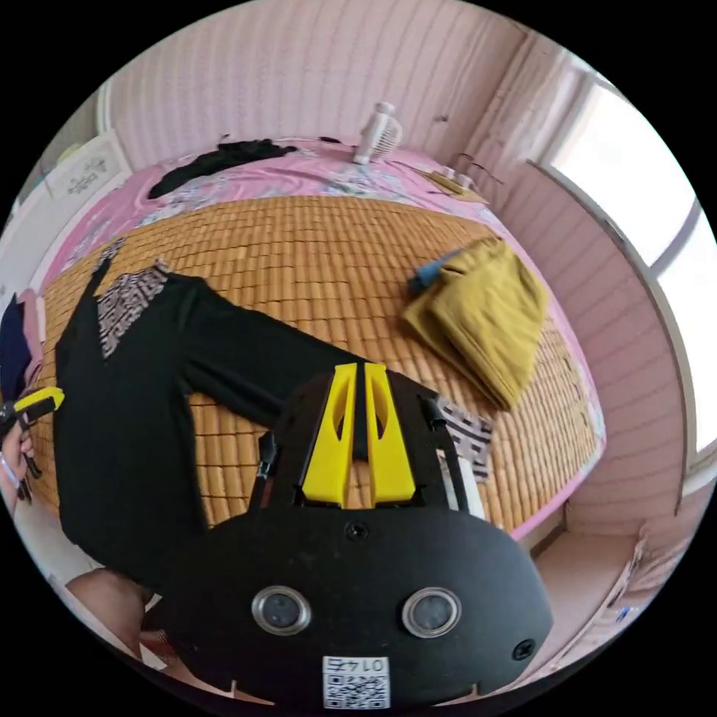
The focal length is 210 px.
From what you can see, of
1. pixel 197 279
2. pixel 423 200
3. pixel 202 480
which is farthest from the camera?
pixel 423 200

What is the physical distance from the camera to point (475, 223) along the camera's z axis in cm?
61.7

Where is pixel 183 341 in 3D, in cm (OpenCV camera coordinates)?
(-25.4, -2.6, 24.3)

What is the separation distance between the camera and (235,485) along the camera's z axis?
7.82 inches

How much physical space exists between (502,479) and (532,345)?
0.26 metres

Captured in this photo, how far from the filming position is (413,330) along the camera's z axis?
32.2 cm

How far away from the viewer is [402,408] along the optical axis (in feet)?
0.28

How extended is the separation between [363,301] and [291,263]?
5.89 inches

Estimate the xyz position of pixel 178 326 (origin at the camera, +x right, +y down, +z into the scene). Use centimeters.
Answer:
(-27.3, -5.0, 24.8)

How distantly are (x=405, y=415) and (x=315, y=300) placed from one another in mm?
280

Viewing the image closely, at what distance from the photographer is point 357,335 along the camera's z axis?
0.31m

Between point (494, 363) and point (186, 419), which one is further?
point (494, 363)

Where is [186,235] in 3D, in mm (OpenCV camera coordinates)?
(-396, -287, 337)

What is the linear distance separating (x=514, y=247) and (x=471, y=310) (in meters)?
0.68

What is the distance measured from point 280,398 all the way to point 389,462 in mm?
208

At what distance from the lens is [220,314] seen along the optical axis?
275 mm

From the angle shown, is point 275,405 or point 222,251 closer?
point 275,405

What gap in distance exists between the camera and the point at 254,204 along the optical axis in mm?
410

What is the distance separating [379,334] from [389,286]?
0.356ft

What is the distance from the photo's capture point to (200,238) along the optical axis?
337 millimetres

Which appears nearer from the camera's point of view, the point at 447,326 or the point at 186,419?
the point at 186,419

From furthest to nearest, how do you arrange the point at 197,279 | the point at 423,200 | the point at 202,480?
the point at 423,200 > the point at 197,279 > the point at 202,480

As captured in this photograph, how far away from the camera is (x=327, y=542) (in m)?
0.04
